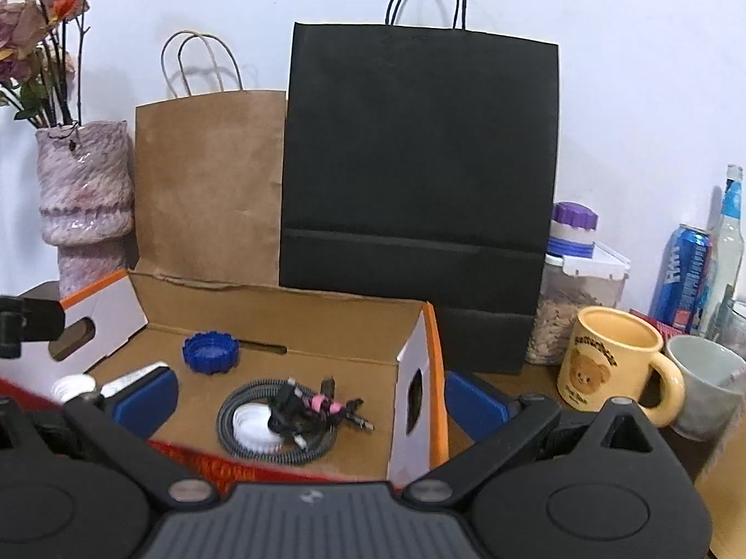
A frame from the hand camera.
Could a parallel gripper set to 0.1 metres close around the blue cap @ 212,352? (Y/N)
Y
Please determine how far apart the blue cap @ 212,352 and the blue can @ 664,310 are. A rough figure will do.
About 0.58 metres, straight-line.
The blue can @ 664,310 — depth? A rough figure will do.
0.40 metres, roughly.
